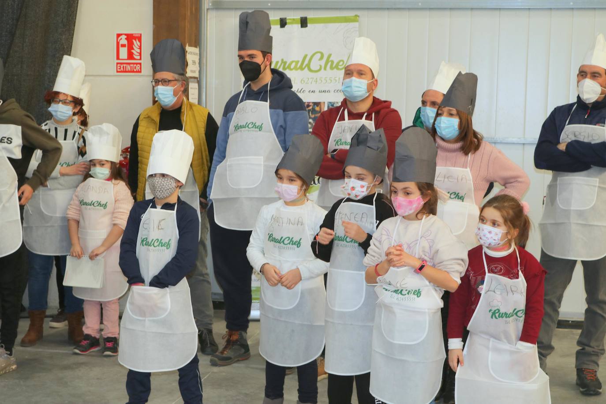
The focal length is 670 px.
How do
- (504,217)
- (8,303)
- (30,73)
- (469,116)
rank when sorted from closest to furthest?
(504,217) → (469,116) → (8,303) → (30,73)

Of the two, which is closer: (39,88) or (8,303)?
(8,303)

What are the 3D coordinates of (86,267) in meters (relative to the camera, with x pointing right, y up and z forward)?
(-1.21, -0.37, 3.71)

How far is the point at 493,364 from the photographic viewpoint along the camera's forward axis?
2.33 meters

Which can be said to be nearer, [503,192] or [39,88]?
[503,192]

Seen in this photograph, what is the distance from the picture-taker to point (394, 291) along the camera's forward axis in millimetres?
2344

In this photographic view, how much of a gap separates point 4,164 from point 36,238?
2.36 ft

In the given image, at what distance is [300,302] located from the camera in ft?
8.84

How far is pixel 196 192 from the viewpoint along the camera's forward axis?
3.65 metres

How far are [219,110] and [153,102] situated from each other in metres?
0.48

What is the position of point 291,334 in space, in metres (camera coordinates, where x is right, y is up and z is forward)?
(-0.05, -0.54, 2.70)

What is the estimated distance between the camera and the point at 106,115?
4.79 meters

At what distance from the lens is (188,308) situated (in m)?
2.71

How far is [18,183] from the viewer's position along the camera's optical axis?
3.58m

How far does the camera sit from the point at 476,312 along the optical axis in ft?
7.73

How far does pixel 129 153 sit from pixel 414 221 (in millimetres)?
1974

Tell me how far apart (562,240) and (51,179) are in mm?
2824

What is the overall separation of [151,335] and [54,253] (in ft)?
5.08

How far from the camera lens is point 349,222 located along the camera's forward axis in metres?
2.46

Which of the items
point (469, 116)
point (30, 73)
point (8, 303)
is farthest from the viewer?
point (30, 73)

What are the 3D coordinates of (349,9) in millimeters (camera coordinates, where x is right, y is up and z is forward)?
(323, 1333, 4629)

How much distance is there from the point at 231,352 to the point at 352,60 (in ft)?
5.43

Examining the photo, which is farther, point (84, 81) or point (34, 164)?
point (84, 81)
